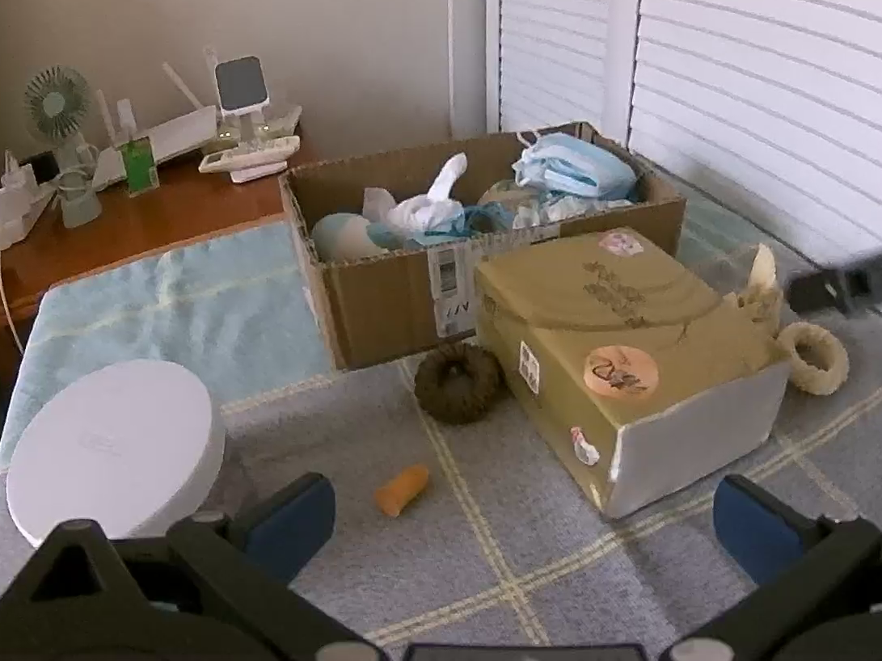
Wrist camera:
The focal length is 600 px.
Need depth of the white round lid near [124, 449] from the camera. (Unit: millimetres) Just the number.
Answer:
183
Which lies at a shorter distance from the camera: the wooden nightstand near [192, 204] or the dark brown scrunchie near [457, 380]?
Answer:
dark brown scrunchie
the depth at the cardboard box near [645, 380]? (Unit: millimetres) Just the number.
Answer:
230
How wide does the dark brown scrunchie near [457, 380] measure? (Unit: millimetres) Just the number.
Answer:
44
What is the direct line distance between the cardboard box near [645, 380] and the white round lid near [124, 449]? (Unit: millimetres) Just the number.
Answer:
201
